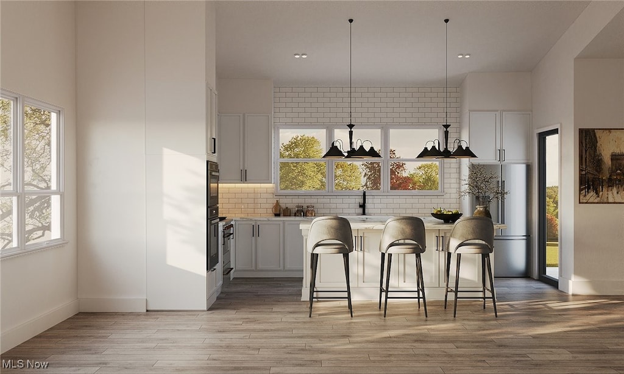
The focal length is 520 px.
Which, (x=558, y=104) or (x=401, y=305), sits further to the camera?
(x=558, y=104)

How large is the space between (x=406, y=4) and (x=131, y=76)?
10.5ft

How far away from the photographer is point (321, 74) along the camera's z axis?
8.12 m

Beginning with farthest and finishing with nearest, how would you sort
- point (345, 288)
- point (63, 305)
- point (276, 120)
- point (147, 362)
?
1. point (276, 120)
2. point (345, 288)
3. point (63, 305)
4. point (147, 362)

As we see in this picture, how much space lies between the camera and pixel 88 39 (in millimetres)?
5531

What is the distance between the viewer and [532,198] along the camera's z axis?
7832mm

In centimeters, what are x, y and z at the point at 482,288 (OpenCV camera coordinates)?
(198, 118, 600)

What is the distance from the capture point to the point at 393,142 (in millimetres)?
8664

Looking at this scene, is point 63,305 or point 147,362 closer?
point 147,362

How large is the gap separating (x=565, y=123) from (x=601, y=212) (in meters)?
1.25

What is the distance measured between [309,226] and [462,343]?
2.24m

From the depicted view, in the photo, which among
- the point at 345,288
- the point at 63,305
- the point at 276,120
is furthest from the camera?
the point at 276,120

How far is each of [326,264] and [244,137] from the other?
293 centimetres

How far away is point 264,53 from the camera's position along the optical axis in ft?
24.1

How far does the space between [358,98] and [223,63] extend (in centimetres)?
235

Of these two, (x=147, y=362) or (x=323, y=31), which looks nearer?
(x=147, y=362)

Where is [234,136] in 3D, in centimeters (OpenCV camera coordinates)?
(-122, -81, 820)

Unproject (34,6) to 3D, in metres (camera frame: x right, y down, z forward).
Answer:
(-2.52, -1.64, 4.69)

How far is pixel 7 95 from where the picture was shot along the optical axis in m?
4.29

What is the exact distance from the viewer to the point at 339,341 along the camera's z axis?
4.46 m

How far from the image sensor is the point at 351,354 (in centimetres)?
411

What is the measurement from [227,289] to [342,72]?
370 cm

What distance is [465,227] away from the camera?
543cm
